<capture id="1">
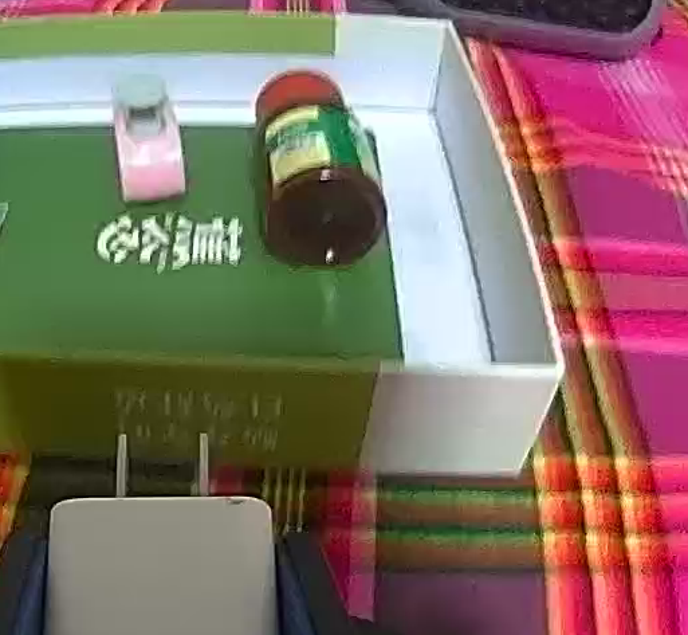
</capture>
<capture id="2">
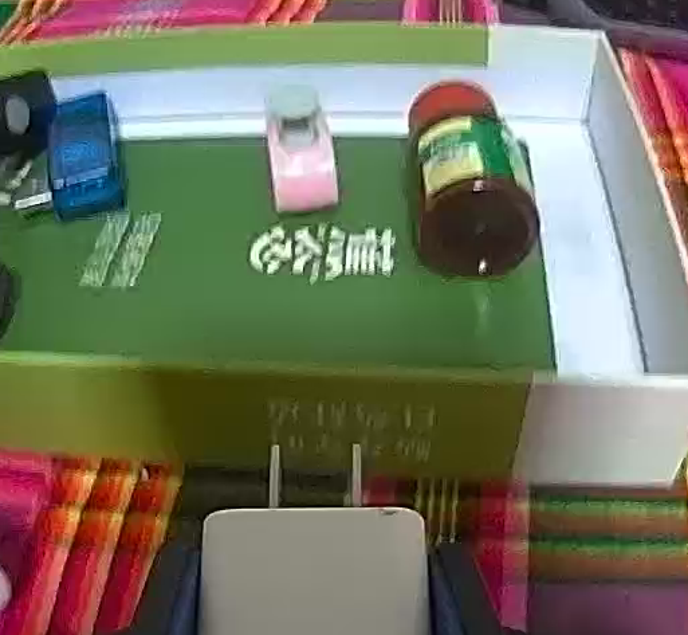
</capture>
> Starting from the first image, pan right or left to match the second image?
Left.
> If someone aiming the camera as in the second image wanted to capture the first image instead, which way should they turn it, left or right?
Right.
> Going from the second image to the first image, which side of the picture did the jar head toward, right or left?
Left.
